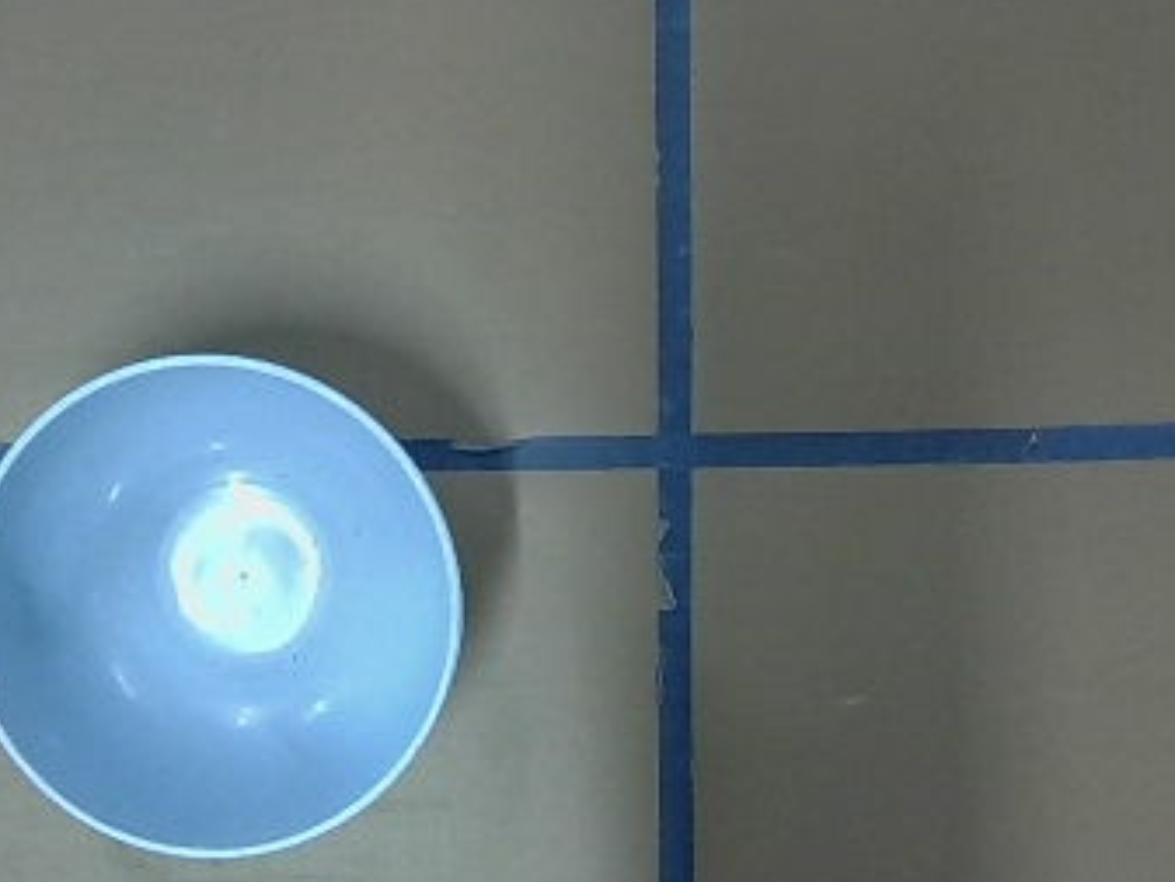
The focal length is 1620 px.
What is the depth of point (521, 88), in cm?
46.1
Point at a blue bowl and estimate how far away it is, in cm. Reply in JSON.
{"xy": [210, 590], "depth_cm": 47.9}
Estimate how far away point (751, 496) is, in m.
0.47
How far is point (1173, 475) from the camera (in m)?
0.46
